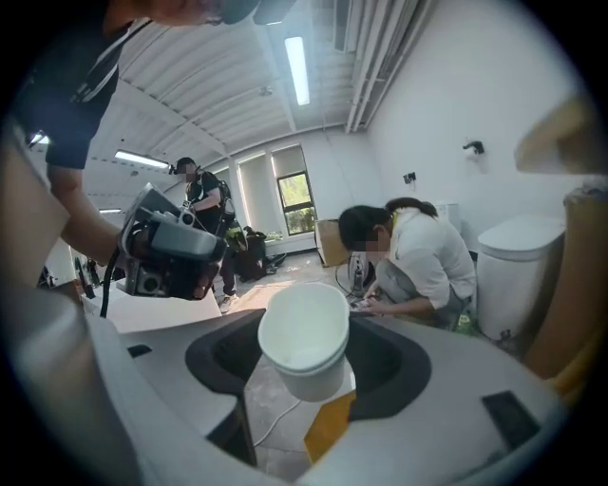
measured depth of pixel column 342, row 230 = 0.6 m
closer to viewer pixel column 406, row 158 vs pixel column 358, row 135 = pixel column 406, row 158
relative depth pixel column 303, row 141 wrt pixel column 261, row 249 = 0.7 m
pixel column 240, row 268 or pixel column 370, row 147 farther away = pixel column 370, row 147
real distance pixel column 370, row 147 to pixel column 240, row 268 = 3.4 m
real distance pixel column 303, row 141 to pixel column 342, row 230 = 3.0 m
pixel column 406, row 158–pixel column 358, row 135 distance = 1.4 m
